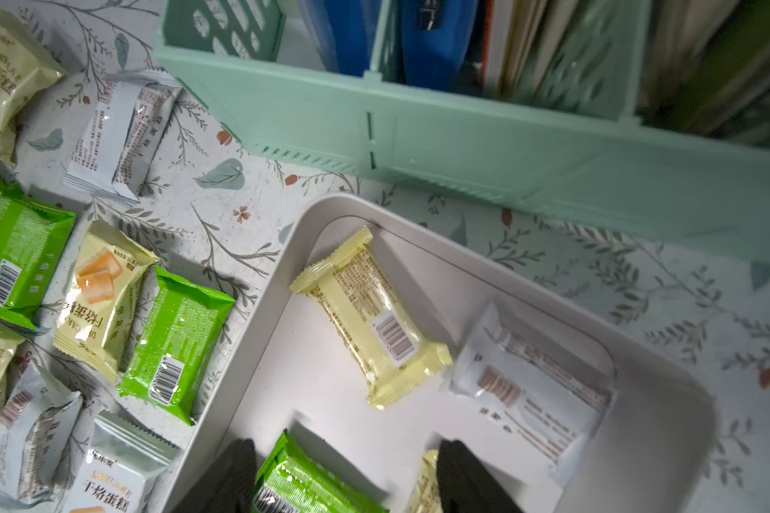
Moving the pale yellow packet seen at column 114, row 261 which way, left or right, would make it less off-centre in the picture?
Right

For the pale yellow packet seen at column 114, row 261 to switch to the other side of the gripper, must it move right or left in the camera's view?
Right

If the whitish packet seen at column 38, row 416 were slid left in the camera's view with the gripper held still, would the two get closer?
No

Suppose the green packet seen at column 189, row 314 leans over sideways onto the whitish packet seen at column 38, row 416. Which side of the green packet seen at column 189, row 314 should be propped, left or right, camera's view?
Left

